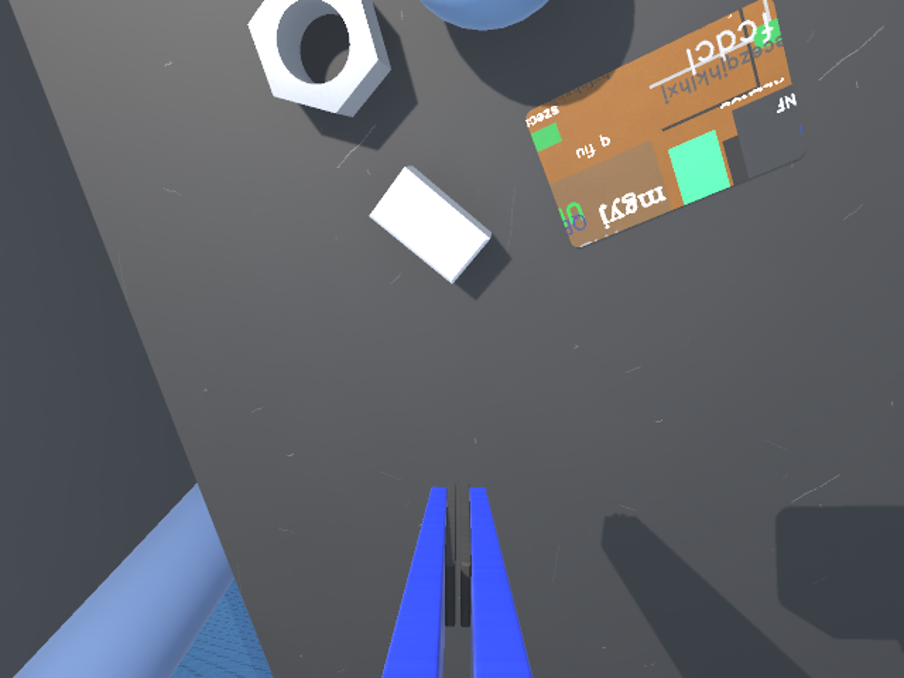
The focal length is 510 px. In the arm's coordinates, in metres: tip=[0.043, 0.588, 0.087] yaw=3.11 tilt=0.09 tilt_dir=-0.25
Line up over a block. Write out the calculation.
Block: at (430, 223)
Where the gripper would land: (481, 345)
Gap right in the picture ≈ -0.019 m
Gap up in the picture ≈ 0.054 m
Picture right, in the arm's axes = (cos(yaw), sin(yaw)) = (cos(3.11), sin(3.11)) = (-1.000, 0.032)
Picture up, in the arm's axes = (-sin(yaw), cos(yaw)) = (-0.032, -1.000)
Move = gap right × picture right + gap up × picture up = -0.019 × (-1.000, 0.032) + 0.054 × (-0.032, -1.000) = (0.017, -0.055) m
Target = tip + move = (0.043, 0.588) + (0.017, -0.055) = (0.060, 0.533) m
Distance to move = √(0.017² + (-0.055)²) = 0.058 m
Lined up before moving (within 0.02 m)? 0.058 ≥ 0.02, so no
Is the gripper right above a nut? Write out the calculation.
Nut: at (286, 61)
Where the gripper would land: (481, 345)
Gap right in the picture ≈ -0.067 m
Gap up in the picture ≈ 0.108 m
Picture right, in the arm's axes = (cos(yaw), sin(yaw)) = (cos(3.11), sin(3.11)) = (-1.000, 0.032)
Picture up, in the arm's axes = (-sin(yaw), cos(yaw)) = (-0.032, -1.000)
Move = gap right × picture right + gap up × picture up = -0.067 × (-1.000, 0.032) + 0.108 × (-0.032, -1.000) = (0.064, -0.110) m
Target = tip + move = (0.043, 0.588) + (0.064, -0.110) = (0.107, 0.478) m
Distance to move = √(0.064² + (-0.110)²) = 0.127 m
Lined up (within 0.02 m)? 0.127 ≥ 0.02, so no
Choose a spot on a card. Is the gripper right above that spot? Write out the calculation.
Card: at (670, 126)
Where the gripper would land: (481, 345)
Gap right in the picture ≈ 0.066 m
Gap up in the picture ≈ 0.087 m
Picture right, in the arm's axes = (cos(yaw), sin(yaw)) = (cos(3.11), sin(3.11)) = (-1.000, 0.032)
Picture up, in the arm's axes = (-sin(yaw), cos(yaw)) = (-0.032, -1.000)
Move = gap right × picture right + gap up × picture up = 0.066 × (-1.000, 0.032) + 0.087 × (-0.032, -1.000) = (-0.069, -0.085) m
Target = tip + move = (0.043, 0.588) + (-0.069, -0.085) = (-0.026, 0.503) m
Distance to move = √((-0.069)² + (-0.085)²) = 0.109 m
Lined up (within 0.02 m)? 0.109 ≥ 0.02, so no
